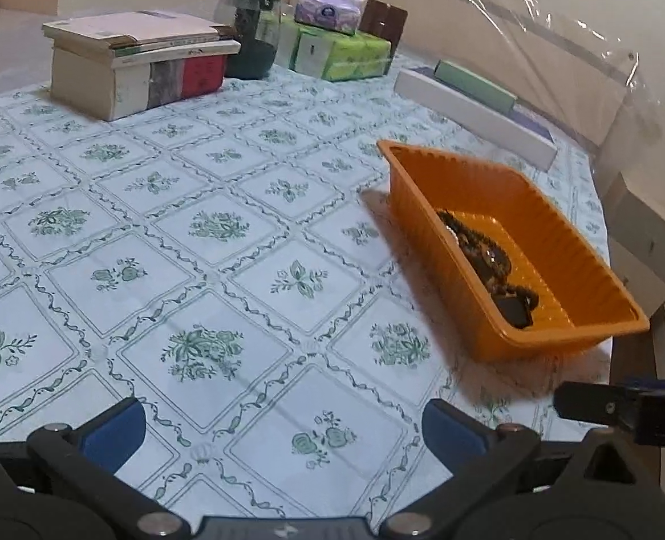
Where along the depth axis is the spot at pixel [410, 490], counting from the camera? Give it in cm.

21 centimeters

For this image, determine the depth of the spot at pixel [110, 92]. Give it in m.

0.42 meters

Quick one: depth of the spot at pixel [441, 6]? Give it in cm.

150 centimeters

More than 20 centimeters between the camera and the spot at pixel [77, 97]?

yep

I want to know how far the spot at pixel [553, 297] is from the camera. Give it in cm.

40 centimeters

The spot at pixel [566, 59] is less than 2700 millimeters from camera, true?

yep

